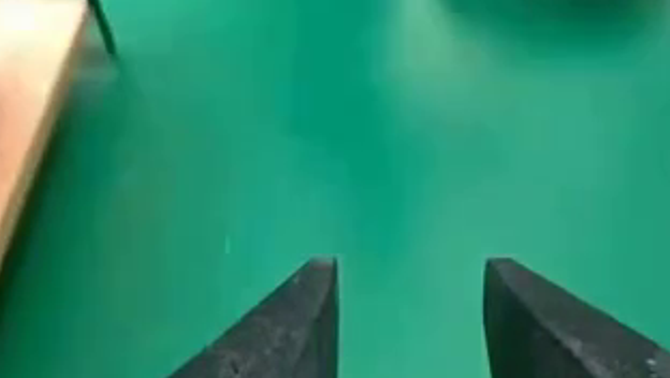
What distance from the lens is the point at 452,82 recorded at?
1.444ft

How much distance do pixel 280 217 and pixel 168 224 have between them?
0.061m

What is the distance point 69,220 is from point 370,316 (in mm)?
176

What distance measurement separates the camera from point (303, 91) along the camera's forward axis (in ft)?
1.442

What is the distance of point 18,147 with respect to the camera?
364mm

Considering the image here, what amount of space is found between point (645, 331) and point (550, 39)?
0.683ft

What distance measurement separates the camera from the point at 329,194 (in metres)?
0.394

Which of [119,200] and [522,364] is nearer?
[522,364]

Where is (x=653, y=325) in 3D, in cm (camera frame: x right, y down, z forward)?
(15.9, 6.8, 34.4)

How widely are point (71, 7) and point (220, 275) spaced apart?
190mm

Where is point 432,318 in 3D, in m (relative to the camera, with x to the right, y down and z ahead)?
(0.049, 0.065, 0.350)

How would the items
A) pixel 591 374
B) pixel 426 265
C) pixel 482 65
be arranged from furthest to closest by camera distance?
pixel 482 65, pixel 426 265, pixel 591 374

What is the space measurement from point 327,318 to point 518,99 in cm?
36.8

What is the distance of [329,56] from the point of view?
0.456 m

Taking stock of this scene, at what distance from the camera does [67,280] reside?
1.212ft

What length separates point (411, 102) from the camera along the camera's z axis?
43.1 cm

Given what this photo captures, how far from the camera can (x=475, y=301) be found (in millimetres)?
354

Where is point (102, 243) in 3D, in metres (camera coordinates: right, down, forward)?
(-0.126, 0.029, 0.380)

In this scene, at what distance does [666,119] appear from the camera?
41.8cm

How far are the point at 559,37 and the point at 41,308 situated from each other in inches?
14.08

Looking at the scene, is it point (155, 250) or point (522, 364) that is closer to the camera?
point (522, 364)

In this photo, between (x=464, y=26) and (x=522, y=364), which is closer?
(x=522, y=364)

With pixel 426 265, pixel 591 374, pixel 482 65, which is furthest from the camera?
pixel 482 65
